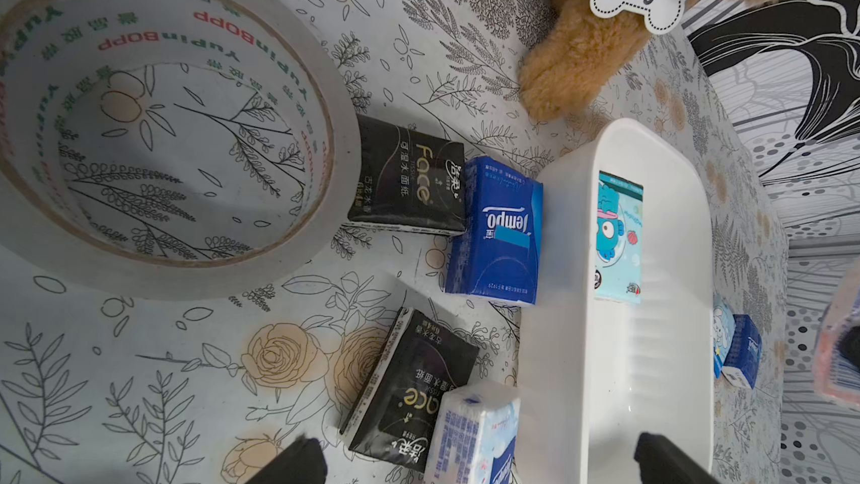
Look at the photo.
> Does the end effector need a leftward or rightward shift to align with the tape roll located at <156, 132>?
left
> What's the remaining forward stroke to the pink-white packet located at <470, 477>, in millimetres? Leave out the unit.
30
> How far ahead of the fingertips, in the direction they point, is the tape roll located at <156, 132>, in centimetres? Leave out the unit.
7.5
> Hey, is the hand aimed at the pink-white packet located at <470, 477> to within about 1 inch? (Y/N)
N
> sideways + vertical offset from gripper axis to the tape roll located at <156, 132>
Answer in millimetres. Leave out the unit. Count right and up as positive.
-121, 70
